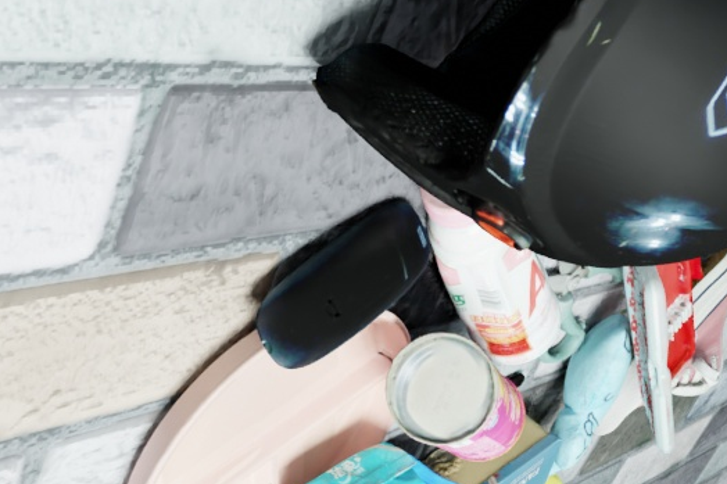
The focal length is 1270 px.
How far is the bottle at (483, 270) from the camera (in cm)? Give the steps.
Opposite edges: (421, 190), (511, 370)
Physical size across the view ≈ 13.1 cm
Size in the image = √((511 - 421)² + (370 - 190)²) = 201 px
Depth = focal length × physical size / size in the image = 1270 × 13.1 / 201 = 82.8 cm
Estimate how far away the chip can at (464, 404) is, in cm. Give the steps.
Opposite edges: (385, 398), (522, 398)
Physical size across the view ≈ 9.3 cm
Size in the image = 522 - 385 = 137 px
Depth = focal length × physical size / size in the image = 1270 × 9.3 / 137 = 86.2 cm
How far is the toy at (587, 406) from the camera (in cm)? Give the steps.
Opposite edges: (629, 331), (554, 468)
Physical size across the view ≈ 14.0 cm
Size in the image = √((629 - 554)² + (468 - 331)²) = 156 px
Depth = focal length × physical size / size in the image = 1270 × 14.0 / 156 = 114.0 cm
